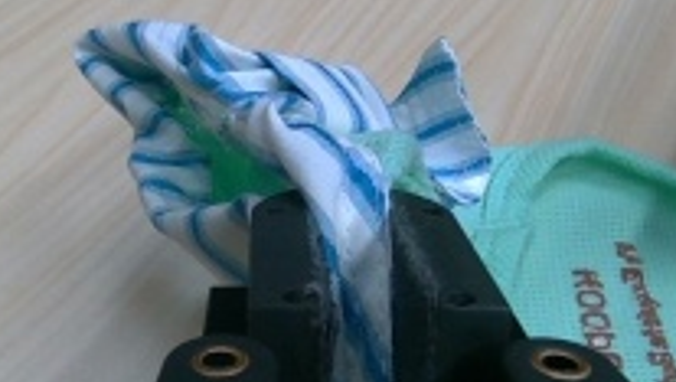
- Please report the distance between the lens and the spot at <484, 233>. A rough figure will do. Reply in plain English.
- Estimated at 25 cm.
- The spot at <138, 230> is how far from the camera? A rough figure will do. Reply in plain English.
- Depth: 23 cm.
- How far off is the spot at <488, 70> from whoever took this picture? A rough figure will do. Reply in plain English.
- Approximately 31 cm.
